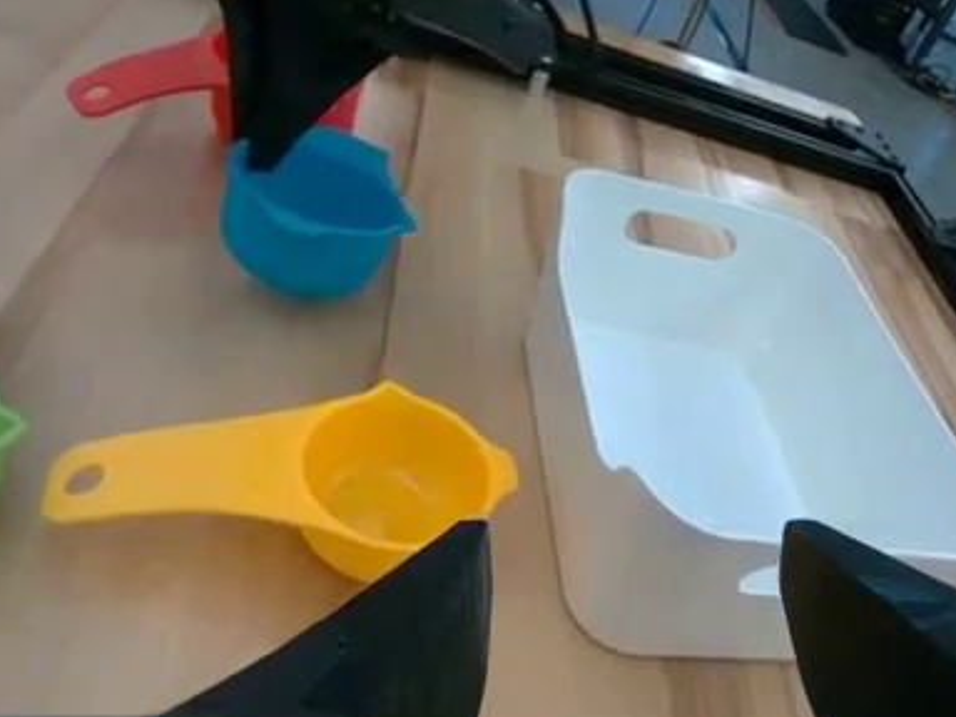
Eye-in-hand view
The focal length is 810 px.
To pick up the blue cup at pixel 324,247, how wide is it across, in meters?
0.076 m.
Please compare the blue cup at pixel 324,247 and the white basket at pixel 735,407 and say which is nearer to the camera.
The blue cup.
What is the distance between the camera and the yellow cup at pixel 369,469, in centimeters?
29.3 cm.
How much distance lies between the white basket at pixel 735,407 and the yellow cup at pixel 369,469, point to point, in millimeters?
200 mm.
